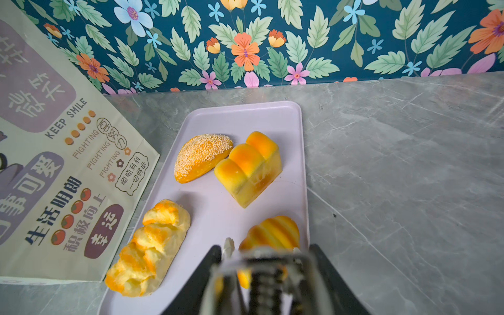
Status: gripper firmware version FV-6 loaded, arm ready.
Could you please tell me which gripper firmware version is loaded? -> The loaded gripper firmware version is FV-6.
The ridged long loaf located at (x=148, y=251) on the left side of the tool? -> Yes.
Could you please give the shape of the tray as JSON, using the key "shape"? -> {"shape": "rectangular with rounded corners"}
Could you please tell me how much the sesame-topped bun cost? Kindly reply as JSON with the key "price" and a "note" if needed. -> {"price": null, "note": "The photo doesn't show what the bun cost, so I can't tell."}
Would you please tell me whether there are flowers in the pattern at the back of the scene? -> Yes, there are.
